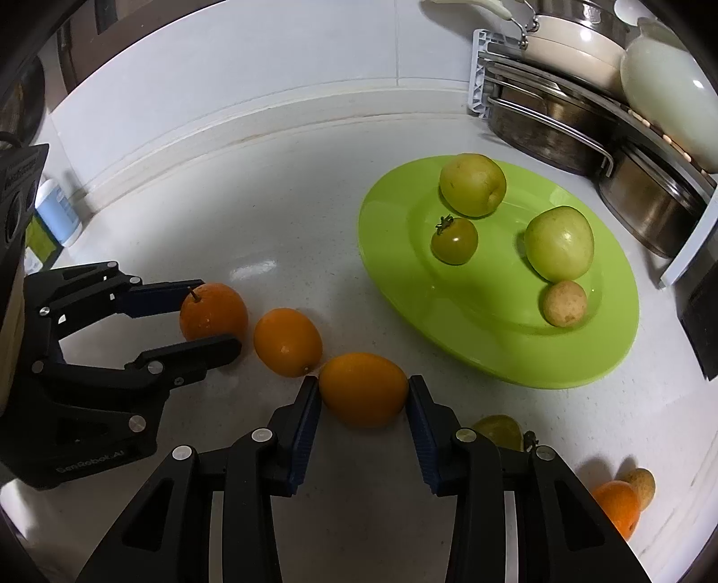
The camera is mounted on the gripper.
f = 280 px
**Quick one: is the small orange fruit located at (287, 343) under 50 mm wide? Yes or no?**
yes

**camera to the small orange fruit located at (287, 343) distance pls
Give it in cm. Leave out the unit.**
11.8

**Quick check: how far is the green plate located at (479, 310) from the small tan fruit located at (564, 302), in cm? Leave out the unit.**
5.0

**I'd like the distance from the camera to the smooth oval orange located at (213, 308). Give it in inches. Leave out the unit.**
4.8

